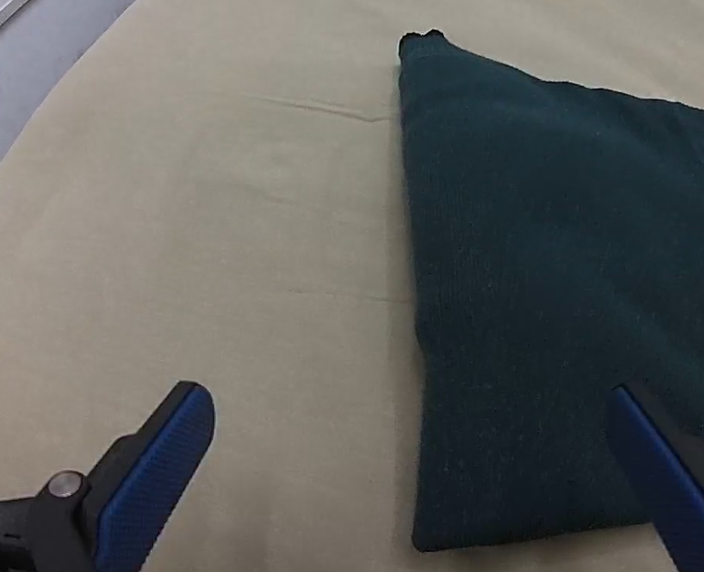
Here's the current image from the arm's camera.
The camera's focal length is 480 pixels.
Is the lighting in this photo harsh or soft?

Fairly soft and dim

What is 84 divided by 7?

12

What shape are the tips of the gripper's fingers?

Narrow with rounded ends

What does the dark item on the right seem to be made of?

It seems to be made of soft fabric.

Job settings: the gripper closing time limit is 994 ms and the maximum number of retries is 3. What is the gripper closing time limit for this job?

994 ms

At what distance from the camera does the spot located at (250,173) appear?

25.6 centimetres

Tell me the distance between the camera and the spot at (187,134).

28.2 centimetres

